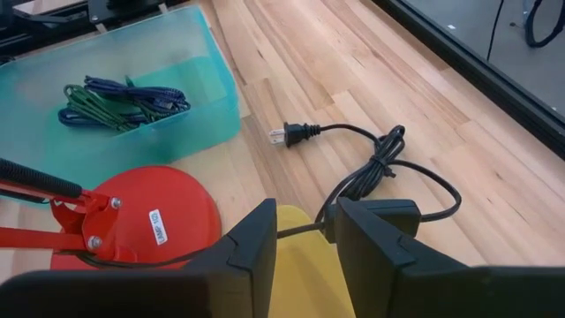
> What's the 3D distance the point at (502,105) to the point at (23,28) in inches?
26.6 in
> Give the range difference of the point at (23,28) relative to the point at (559,170). Report lengths in inches.
7.2 in
> Answer this for the image: the point at (414,226) closer to the camera than the point at (506,44)? Reply YES or NO.
YES
> For this photo, is the point at (502,105) or the point at (241,57) closer to the camera?
the point at (502,105)
> How far do you reckon the point at (414,226) is from the point at (101,140) in inches?
13.5 in
